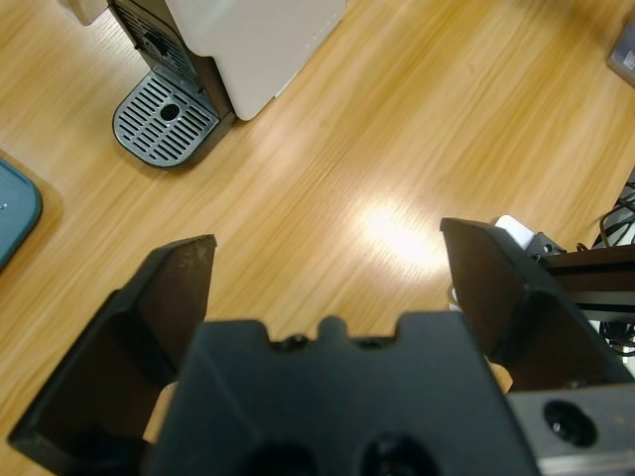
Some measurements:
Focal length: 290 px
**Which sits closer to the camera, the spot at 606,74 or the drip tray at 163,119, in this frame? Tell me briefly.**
Going with the drip tray at 163,119.

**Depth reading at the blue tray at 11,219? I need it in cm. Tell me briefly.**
About 28.0 centimeters.

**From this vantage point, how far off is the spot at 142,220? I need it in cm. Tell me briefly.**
29.5 centimeters from the camera.

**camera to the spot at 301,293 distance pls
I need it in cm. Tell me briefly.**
It's roughly 30.0 centimeters from the lens.

